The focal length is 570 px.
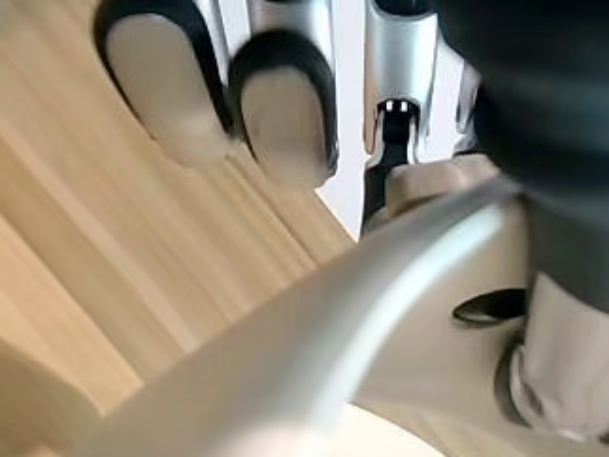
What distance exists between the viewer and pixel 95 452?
7.0 centimetres

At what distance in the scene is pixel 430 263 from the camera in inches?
2.70

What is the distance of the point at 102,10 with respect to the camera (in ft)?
0.29

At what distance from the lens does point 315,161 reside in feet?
0.36

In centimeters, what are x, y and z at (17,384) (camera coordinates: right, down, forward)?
(-4.8, 2.6, 10.0)

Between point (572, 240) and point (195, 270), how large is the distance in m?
0.09

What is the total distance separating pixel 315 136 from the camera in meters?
0.10

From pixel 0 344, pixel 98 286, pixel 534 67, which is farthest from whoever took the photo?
pixel 98 286

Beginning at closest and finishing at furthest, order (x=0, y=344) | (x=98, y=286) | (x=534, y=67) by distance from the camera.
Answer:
1. (x=534, y=67)
2. (x=0, y=344)
3. (x=98, y=286)

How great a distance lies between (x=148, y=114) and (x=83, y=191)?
3.6 centimetres

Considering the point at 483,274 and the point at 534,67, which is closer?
the point at 534,67

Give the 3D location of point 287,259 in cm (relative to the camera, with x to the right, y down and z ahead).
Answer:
(-0.4, 0.7, 13.7)

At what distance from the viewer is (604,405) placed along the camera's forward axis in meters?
0.07

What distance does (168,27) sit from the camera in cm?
8.9

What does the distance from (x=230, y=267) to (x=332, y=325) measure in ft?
0.24

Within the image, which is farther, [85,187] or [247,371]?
[85,187]

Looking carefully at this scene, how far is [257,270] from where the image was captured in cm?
13.5

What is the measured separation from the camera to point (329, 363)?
2.41 inches

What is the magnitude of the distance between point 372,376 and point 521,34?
0.06 metres

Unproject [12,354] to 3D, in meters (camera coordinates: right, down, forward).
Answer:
(-0.051, 0.022, 0.104)

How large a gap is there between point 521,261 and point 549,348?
1.2 cm

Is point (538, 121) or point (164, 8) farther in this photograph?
point (164, 8)

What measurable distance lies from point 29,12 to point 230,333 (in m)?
0.10
